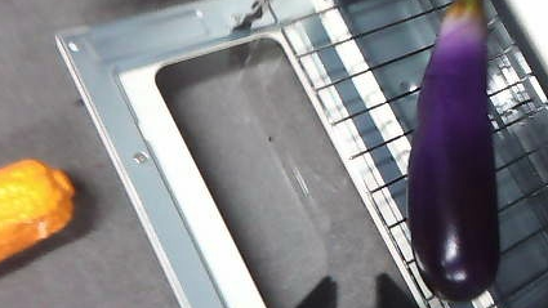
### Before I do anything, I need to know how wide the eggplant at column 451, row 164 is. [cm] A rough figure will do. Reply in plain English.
The eggplant at column 451, row 164 is approximately 4 cm in width.

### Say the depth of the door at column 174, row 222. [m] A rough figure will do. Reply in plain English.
Measured from the camera, the door at column 174, row 222 is 0.33 m away.

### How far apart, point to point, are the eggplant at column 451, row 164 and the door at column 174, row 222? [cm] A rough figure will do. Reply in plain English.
distance from the eggplant at column 451, row 164 to the door at column 174, row 222 is roughly 16 cm

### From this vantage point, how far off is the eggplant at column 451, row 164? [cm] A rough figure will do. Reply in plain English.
Along the camera's viewing axis, the eggplant at column 451, row 164 is 31 cm out.

